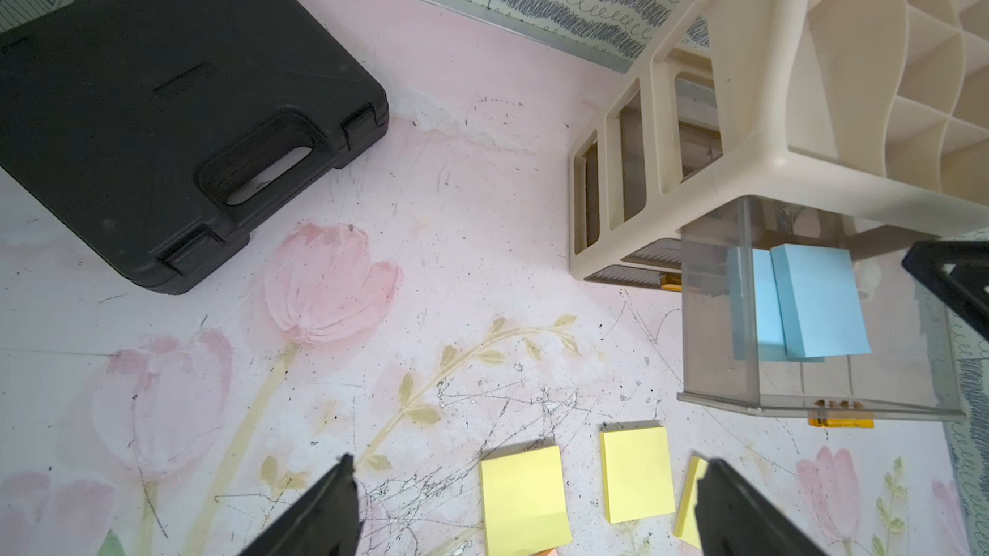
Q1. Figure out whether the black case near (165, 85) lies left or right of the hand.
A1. Left

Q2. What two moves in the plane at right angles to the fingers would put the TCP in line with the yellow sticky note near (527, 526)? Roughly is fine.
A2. Left by 0 inches, then down by 10 inches

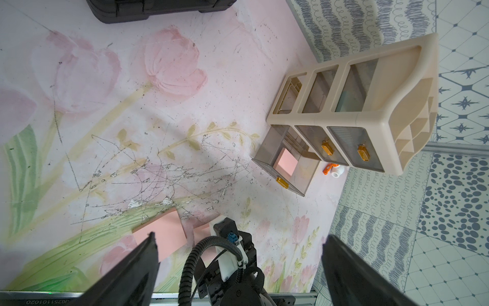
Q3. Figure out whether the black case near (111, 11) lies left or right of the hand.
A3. Left

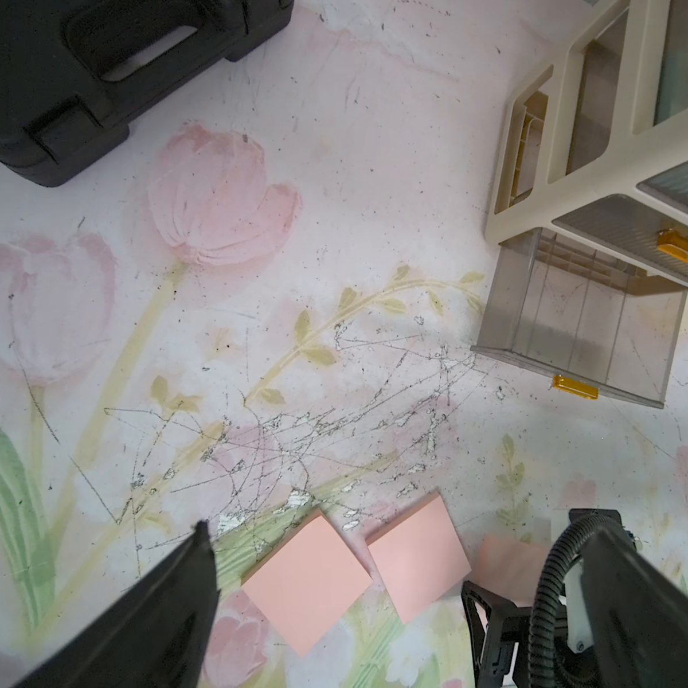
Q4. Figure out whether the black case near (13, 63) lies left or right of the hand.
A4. Left

